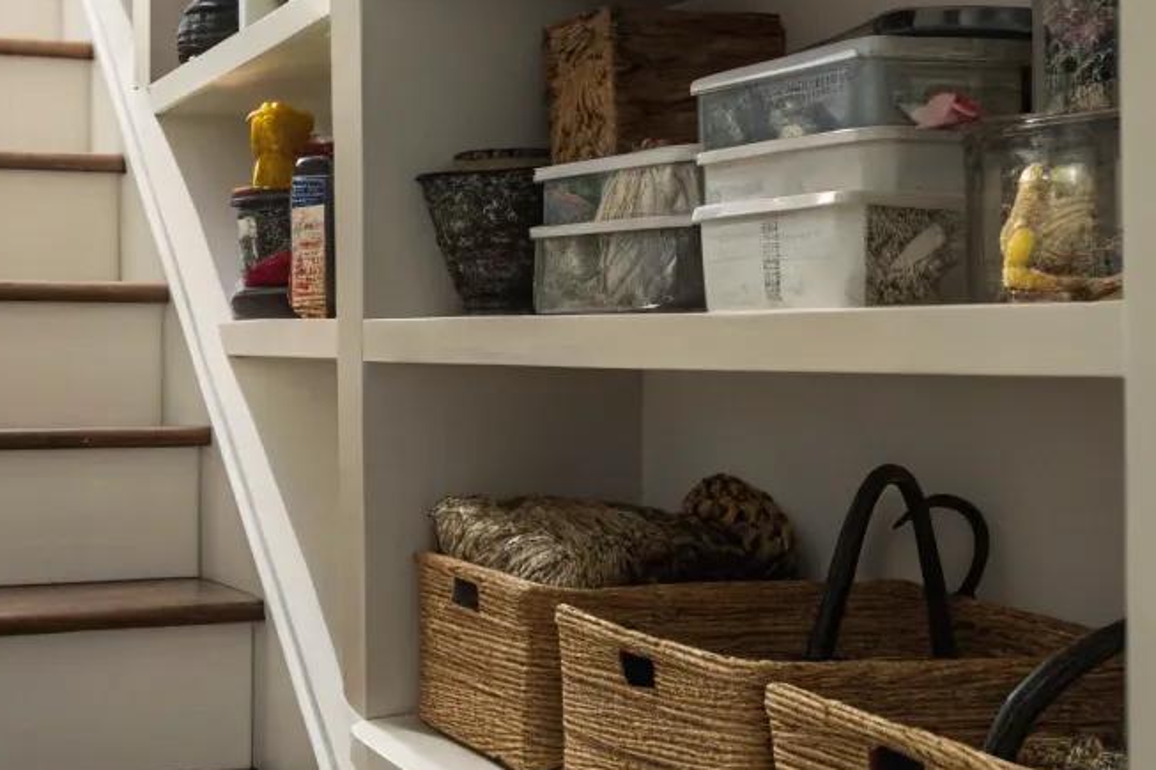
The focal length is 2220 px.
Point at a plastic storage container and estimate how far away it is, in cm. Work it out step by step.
Pixel: (857, 85)
Opposite edges: (700, 110), (1029, 61)
Span in the image = √((1029 − 700)² + (110 − 61)²) = 333 px
Physical span ≈ 23.4 cm
Distance from the camera = focal length × physical span / span in the image = 2220 × 23.4 / 333 = 156.0 cm
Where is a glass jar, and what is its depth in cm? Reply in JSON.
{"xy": [1075, 9], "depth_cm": 144.4}
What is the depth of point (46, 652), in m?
2.74
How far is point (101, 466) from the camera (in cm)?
306.2
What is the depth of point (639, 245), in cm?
192.2
